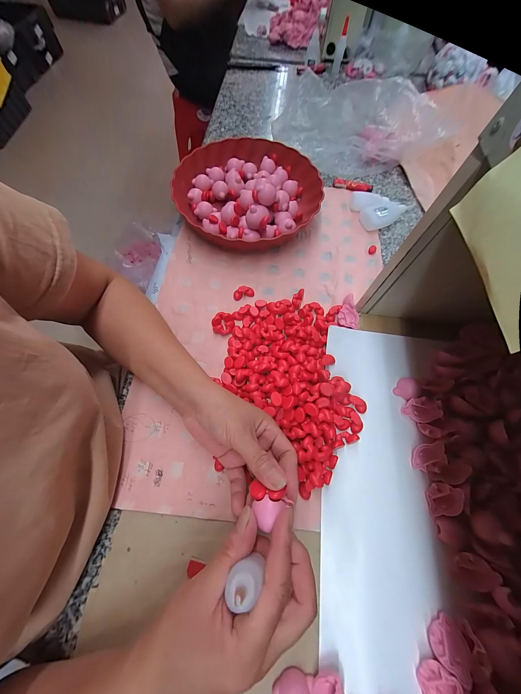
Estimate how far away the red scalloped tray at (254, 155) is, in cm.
40.6
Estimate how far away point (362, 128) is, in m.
0.42
